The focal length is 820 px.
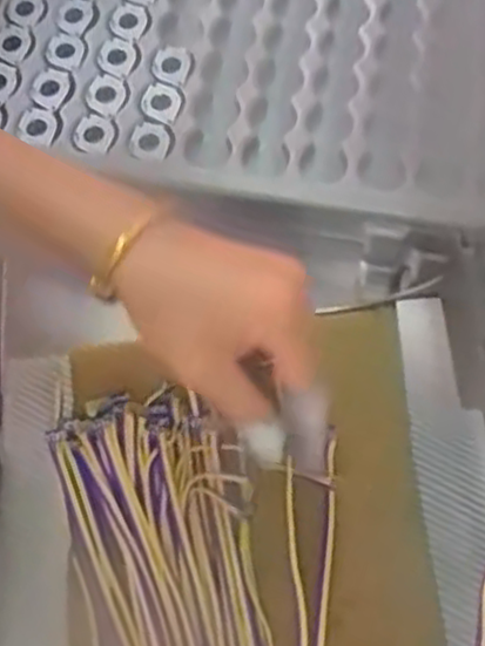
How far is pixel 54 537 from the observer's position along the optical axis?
457 millimetres

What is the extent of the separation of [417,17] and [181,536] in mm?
364

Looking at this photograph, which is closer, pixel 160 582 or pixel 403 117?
pixel 160 582

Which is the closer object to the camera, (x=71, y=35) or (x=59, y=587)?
(x=59, y=587)

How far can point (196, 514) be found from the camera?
0.44 metres

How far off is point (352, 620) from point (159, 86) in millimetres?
335

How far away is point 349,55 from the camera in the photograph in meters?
0.53

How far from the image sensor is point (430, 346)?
1.484 ft

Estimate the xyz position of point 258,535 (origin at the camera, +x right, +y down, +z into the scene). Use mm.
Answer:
(9, 108, 433)

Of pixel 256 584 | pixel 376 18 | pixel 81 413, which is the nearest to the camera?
pixel 256 584

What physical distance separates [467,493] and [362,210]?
16.5cm

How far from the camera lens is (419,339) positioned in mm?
456

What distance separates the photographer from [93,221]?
35.9 cm

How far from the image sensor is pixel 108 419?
0.46 metres

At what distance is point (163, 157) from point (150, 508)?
0.683 ft

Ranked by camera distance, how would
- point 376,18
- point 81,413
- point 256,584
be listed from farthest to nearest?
point 376,18 > point 81,413 > point 256,584

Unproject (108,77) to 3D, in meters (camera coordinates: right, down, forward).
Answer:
(-0.087, -0.161, 0.529)

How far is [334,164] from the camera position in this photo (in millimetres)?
501

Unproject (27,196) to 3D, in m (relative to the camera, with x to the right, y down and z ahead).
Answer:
(-0.097, -0.058, 0.373)

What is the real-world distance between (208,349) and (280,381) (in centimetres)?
3.2

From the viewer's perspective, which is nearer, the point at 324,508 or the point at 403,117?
the point at 324,508

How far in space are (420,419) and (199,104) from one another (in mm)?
241

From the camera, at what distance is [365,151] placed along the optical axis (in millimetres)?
486
